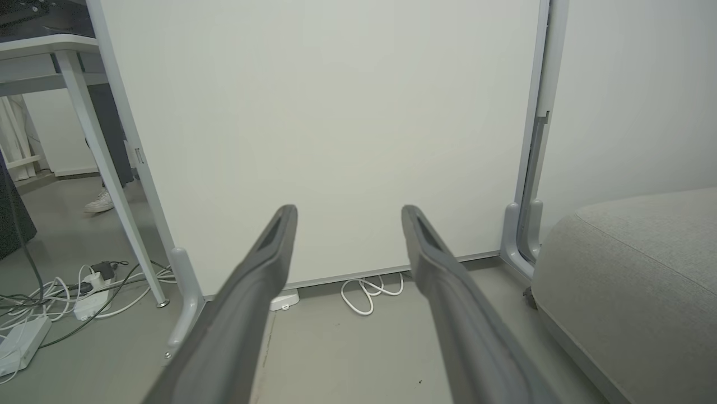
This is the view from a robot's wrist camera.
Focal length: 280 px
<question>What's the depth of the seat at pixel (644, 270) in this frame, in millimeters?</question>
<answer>Depth: 395 mm.</answer>
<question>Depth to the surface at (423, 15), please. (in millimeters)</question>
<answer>Estimated at 607 mm.</answer>
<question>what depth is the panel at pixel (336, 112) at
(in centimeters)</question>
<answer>Somewhere near 65.5 cm.</answer>
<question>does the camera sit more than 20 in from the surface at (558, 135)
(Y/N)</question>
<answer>Y</answer>
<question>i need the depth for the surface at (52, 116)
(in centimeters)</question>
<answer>239.7 cm or so.</answer>
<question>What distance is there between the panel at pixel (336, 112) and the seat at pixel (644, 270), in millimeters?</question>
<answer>I get 632 mm.</answer>
